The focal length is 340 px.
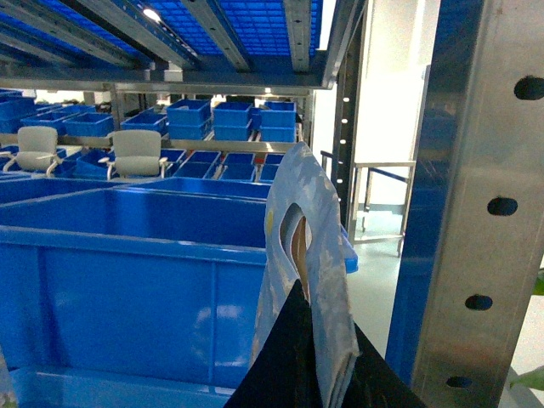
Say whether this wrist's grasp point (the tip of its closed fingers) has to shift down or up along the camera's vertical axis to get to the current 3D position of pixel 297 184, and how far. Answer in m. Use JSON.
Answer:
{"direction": "up", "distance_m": 0.032}

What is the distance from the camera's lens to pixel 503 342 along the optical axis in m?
0.17

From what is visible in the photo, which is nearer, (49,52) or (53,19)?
(53,19)

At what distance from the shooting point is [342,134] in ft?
2.62

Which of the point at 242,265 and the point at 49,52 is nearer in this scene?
the point at 242,265

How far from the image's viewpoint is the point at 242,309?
353 millimetres

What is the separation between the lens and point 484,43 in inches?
5.67

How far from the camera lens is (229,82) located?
917mm

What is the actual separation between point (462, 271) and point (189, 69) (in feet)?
2.98

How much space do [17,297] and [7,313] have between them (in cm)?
2.5

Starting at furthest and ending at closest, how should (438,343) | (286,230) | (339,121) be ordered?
1. (339,121)
2. (438,343)
3. (286,230)

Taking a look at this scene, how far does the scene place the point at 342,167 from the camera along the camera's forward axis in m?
0.81

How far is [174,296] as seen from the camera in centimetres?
35.6

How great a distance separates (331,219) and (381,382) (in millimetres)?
36

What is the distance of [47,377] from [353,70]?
77.5 cm

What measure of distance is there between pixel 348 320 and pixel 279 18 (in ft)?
2.25

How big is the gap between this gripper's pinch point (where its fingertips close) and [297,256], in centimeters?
2.1

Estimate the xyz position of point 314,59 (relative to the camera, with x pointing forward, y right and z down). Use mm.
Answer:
(843, 87, -380)

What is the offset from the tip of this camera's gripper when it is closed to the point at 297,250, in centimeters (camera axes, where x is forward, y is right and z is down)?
(2.2, -0.2, -0.9)

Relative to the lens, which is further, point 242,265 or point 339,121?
point 339,121

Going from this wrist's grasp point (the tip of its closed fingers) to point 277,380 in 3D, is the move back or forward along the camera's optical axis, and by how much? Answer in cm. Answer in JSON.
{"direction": "back", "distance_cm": 3.9}

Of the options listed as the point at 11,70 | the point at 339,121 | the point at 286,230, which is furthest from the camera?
the point at 11,70

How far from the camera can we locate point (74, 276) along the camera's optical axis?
36.1 cm

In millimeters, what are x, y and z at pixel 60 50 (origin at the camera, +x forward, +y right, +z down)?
(844, -547, -404)

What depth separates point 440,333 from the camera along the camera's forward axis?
6.94 inches

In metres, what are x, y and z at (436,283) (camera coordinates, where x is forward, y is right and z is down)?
(0.170, 0.079, 0.036)

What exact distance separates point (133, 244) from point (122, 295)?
0.06 meters
